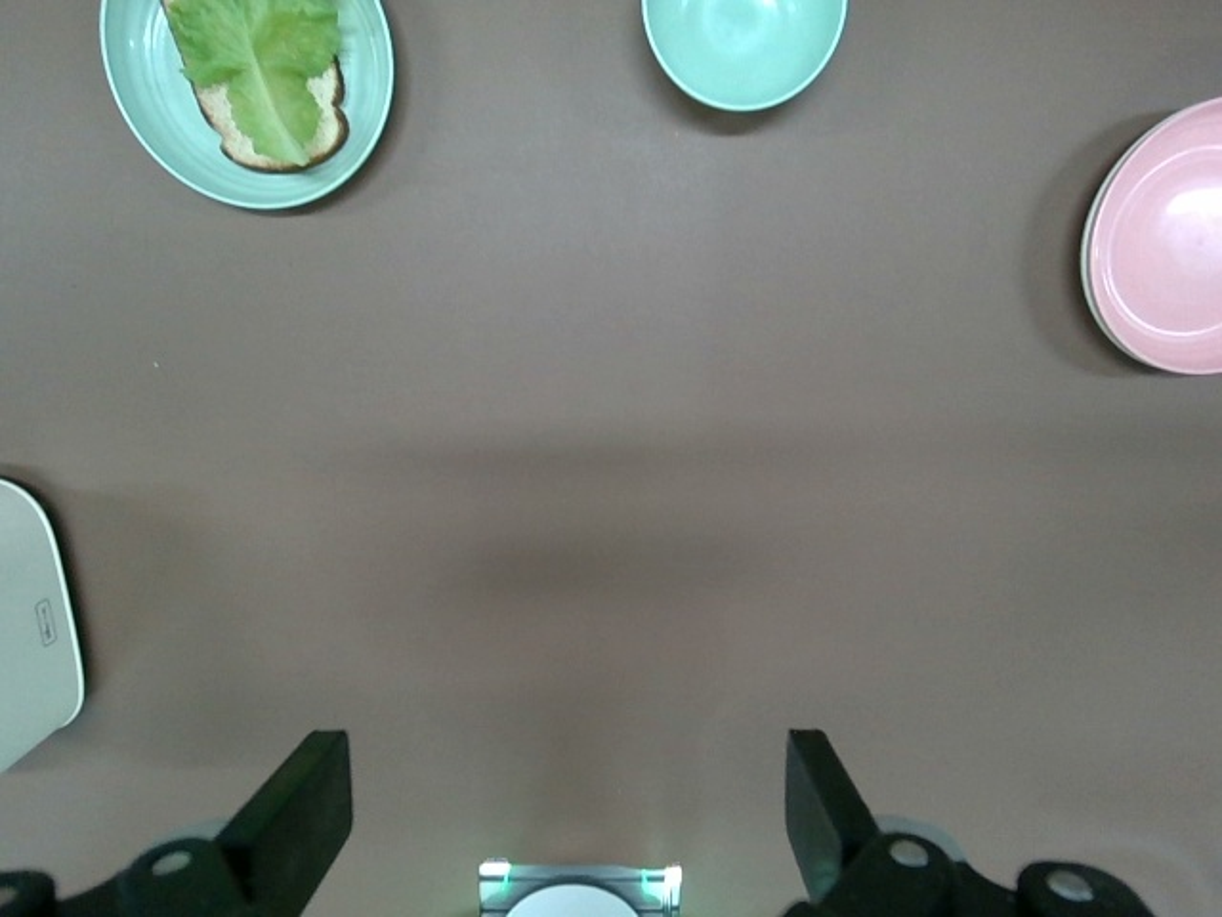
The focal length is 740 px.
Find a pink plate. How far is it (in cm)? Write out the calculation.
Position in the image: (1165, 239)
Edges: (1151, 130), (1151, 365)
Span in pixels = 365 − 130 = 235 px
Physical span ≈ 17.1 cm
Distance = focal length × physical span ÷ span in pixels = 740 × 17.1 ÷ 235 = 53.8 cm
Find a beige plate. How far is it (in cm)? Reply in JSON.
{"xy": [29, 631], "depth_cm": 57.7}
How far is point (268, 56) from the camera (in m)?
0.501
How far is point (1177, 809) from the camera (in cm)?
69.8
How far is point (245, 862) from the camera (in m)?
0.113
